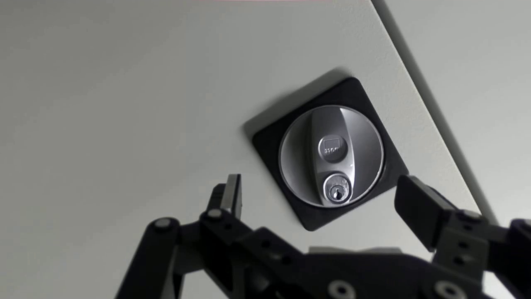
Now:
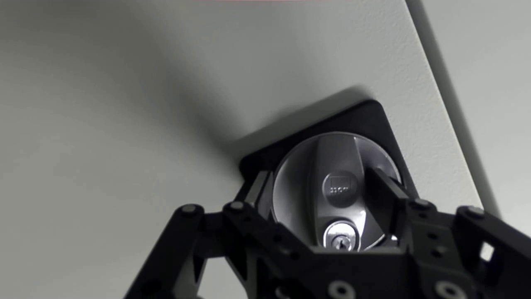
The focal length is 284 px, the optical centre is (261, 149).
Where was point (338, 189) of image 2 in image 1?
[331, 149]
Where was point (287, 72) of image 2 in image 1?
[282, 62]
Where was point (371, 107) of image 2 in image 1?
[351, 83]
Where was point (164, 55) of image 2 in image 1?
[186, 60]
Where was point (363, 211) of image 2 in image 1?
[352, 164]
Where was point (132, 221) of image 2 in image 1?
[173, 193]
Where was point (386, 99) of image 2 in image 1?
[362, 76]
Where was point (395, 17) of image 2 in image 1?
[362, 10]
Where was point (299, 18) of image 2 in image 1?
[287, 20]
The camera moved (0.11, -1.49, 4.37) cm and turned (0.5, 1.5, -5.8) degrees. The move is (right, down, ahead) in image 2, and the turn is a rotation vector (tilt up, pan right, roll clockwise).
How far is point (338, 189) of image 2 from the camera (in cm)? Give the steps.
Match in image 1: (331, 149)
Lens distortion: small
Corrected for the turn = (331, 149) rotated by (-0.5, -1.5, 5.8) degrees = (323, 158)
Shift in y = 158 - 189 = -31 px
Pixels from centre = 158 - 149 = 9 px
Depth = (focal length * move down - pixels from centre * move ahead) / shift = (284 * (-1.49) - 9 * 4.37) / (-31) = (-423.16 - 39.33) / (-31) = -462.49 / (-31) = 14.9 cm
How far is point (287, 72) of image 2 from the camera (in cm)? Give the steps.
Match in image 1: (282, 62)
Lens distortion: small
Corrected for the turn = (282, 62) rotated by (-0.5, -1.5, 5.8) degrees = (283, 67)
Shift in y = 67 - 72 = -5 px, too small to triangulate
Estimated depth ≈ 15.5 cm
